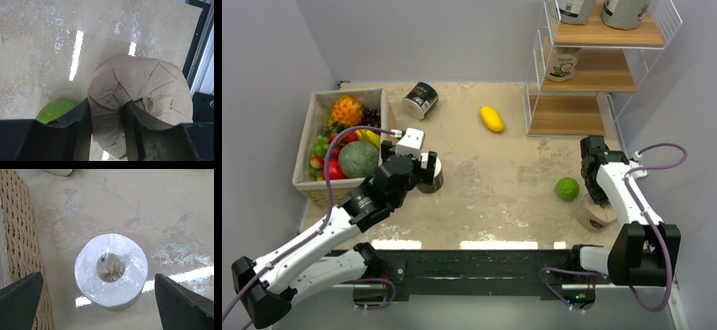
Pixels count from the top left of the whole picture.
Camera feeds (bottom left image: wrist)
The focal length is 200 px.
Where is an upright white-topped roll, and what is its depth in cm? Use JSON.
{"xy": [111, 269], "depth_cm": 26.5}
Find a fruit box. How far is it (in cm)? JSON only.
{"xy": [8, 239], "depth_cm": 27.2}
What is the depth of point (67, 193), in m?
0.442
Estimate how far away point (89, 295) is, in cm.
25.4
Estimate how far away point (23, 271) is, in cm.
29.0
